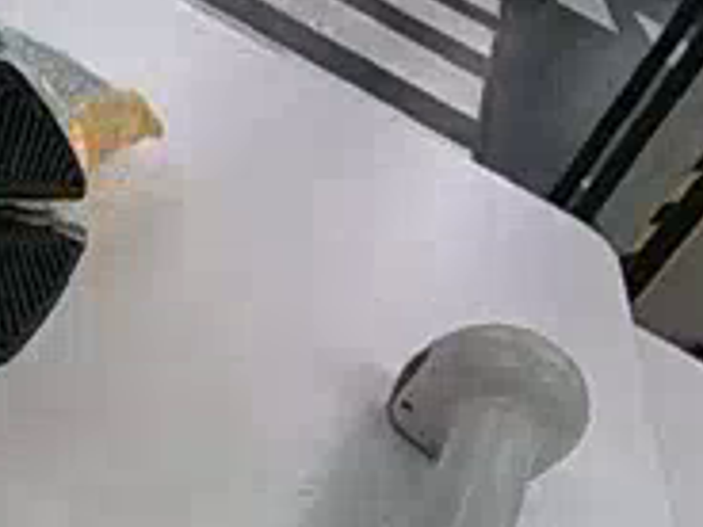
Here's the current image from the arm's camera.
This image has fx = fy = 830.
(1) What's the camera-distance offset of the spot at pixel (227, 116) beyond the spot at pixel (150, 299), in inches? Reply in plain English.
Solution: The offset in depth of the spot at pixel (227, 116) relative to the spot at pixel (150, 299) is 6.2 inches.
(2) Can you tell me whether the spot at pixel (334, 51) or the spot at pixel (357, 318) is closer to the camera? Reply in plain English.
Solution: In the depth comparison of the spot at pixel (334, 51) and the spot at pixel (357, 318), the closer one is the spot at pixel (357, 318).
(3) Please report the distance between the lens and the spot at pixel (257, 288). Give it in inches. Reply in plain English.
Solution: The range from the camera to the spot at pixel (257, 288) is 15.4 inches.
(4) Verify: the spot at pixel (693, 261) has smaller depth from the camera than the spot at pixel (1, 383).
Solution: nope
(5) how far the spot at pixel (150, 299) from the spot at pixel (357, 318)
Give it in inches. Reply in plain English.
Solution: The direct distance between the spot at pixel (150, 299) and the spot at pixel (357, 318) works out to 4.1 inches.
